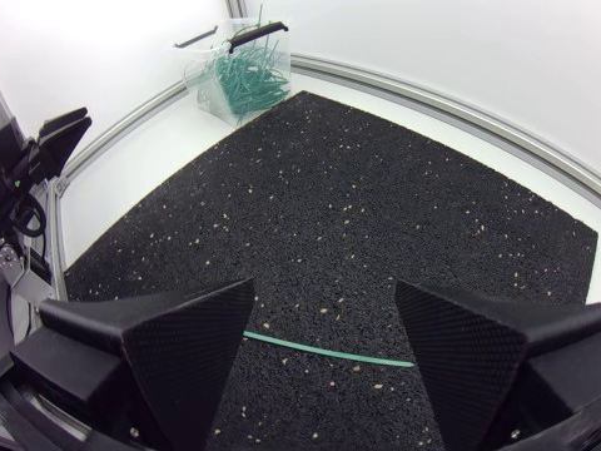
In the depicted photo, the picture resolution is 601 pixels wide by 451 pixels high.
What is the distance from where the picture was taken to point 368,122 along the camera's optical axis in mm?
442

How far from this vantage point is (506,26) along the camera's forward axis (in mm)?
261

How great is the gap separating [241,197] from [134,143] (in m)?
0.423

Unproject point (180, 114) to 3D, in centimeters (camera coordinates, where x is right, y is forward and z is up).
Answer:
(-30.4, 62.7, 26.9)

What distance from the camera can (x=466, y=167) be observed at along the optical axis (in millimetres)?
347

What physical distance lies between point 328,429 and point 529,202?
1.188 feet

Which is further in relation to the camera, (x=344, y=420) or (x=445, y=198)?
(x=445, y=198)

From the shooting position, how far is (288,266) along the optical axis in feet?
1.011

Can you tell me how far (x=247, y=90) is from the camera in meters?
0.473

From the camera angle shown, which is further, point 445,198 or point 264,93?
point 264,93

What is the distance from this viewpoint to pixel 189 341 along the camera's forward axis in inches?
2.73

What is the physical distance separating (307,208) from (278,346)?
0.171 metres

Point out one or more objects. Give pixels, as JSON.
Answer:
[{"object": "cable tie", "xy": [328, 352]}]

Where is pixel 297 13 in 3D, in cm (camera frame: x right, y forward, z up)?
(-2.1, 55.0, 51.2)

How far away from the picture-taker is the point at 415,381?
0.211 m

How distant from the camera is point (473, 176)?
335 millimetres

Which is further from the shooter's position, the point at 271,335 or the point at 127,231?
the point at 127,231

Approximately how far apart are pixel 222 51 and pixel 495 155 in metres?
0.461
